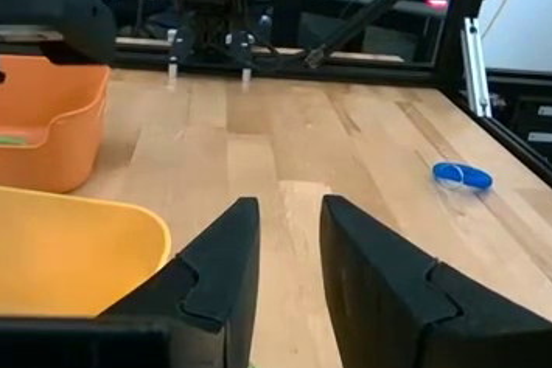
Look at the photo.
With respect to the gripper tips, the lateral displacement of the yellow bin located at (52, 253) is 5 inches to the left.
As shown by the wrist cam, the gripper reaches the yellow bin located at (52, 253) in aim by moving down.
